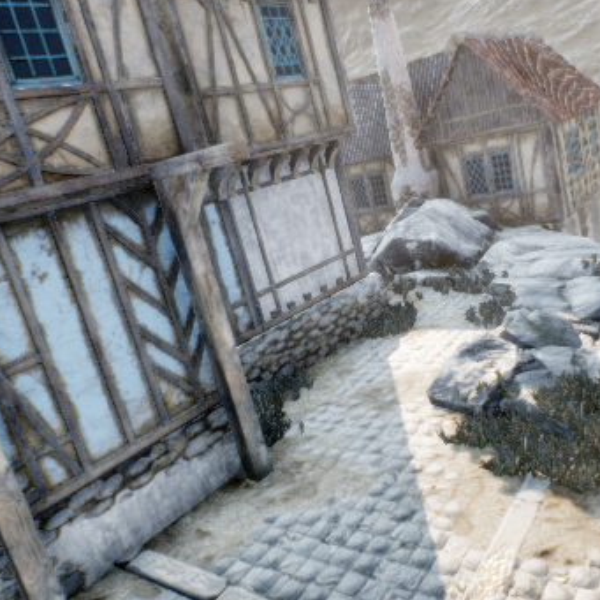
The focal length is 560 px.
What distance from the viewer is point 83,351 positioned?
21.2 feet

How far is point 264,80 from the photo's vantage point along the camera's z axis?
9.33 meters

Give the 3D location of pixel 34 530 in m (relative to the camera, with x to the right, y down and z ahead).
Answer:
(-2.39, 2.09, 5.67)

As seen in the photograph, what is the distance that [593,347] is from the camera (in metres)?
7.86

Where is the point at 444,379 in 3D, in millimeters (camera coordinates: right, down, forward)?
(2119, 1128, 8052)

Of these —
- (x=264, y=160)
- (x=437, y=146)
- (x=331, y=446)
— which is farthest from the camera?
(x=437, y=146)

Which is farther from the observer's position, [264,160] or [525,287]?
[525,287]

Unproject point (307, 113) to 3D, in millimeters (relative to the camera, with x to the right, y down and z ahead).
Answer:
(161, -3384, 10000)

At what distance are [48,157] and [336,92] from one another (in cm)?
614

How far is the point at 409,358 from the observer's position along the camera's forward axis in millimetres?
9807

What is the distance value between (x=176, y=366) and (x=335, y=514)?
259 cm

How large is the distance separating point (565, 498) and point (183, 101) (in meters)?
6.20

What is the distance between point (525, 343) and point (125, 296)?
17.8ft

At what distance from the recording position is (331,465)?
731 centimetres

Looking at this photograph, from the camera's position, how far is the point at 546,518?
5.31m

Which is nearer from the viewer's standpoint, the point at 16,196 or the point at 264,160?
the point at 16,196

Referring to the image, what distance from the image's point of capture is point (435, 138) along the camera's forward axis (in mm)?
17757

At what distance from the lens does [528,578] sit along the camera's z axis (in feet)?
15.6

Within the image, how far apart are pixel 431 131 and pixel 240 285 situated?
35.9 feet

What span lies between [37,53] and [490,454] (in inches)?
257

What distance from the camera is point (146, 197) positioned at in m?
6.91

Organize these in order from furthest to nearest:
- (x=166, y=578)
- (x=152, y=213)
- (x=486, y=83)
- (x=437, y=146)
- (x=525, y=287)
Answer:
(x=437, y=146), (x=486, y=83), (x=525, y=287), (x=152, y=213), (x=166, y=578)

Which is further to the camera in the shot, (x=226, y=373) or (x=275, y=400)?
(x=275, y=400)
